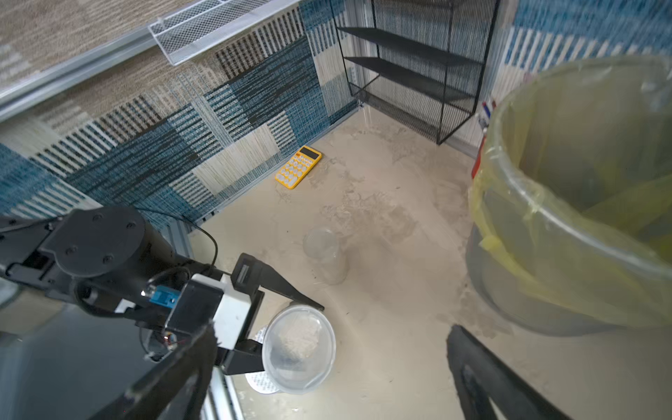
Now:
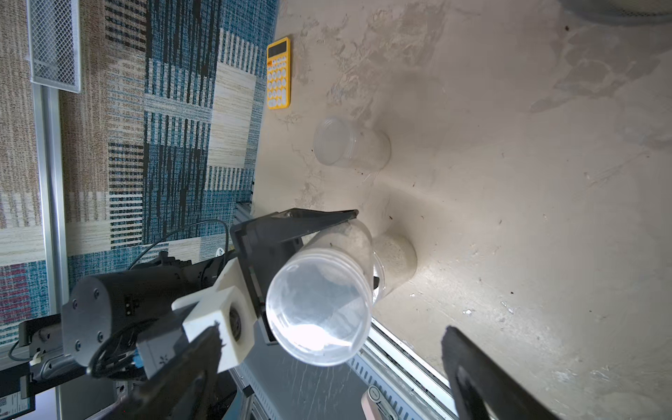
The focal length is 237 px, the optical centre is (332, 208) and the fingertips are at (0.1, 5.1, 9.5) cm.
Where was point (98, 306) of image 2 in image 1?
[126, 235]
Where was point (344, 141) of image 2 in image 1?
[325, 248]
